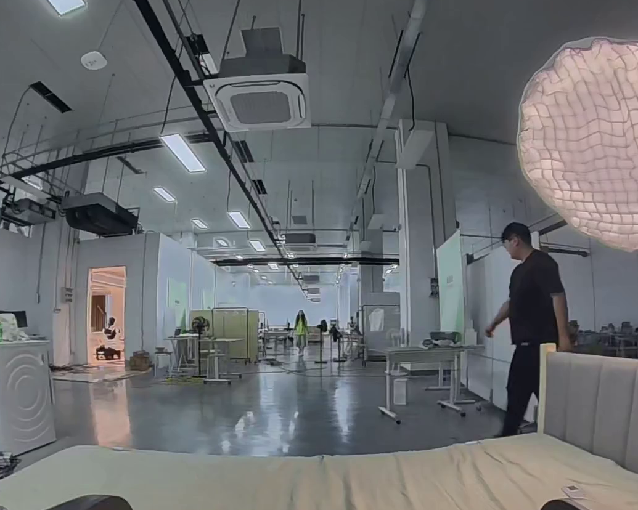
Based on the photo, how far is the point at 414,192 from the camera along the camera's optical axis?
6.729m

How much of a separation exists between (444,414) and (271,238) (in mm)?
5719

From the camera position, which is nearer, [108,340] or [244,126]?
[244,126]

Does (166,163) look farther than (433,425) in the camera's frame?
Yes

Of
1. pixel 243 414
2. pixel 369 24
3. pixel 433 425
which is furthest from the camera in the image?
pixel 369 24

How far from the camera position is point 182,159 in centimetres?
485.3

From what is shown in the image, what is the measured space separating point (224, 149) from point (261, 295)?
353.2 cm

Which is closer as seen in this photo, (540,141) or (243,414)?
(540,141)

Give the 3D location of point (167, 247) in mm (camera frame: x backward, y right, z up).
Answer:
(-7265, -3271, 253)

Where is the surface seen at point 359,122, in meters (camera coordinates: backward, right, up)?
(-6.874, 0.784, 2.723)

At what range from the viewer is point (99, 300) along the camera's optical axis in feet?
22.470

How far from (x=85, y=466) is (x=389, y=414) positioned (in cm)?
288.9

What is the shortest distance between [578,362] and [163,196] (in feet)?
26.798

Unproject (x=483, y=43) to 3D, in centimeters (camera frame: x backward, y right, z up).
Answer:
(-436.5, 233.5, 330.0)

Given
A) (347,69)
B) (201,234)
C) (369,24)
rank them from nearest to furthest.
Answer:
(369,24) < (347,69) < (201,234)

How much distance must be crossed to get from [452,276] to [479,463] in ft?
12.045

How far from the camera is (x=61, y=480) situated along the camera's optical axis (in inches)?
28.91

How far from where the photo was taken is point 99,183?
21.955 ft

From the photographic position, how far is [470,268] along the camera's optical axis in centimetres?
438.9

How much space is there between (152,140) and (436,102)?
4.947 metres

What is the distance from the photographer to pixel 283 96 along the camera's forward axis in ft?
11.324

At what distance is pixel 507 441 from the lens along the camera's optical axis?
1.106 m

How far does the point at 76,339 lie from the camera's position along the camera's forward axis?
20.978 feet
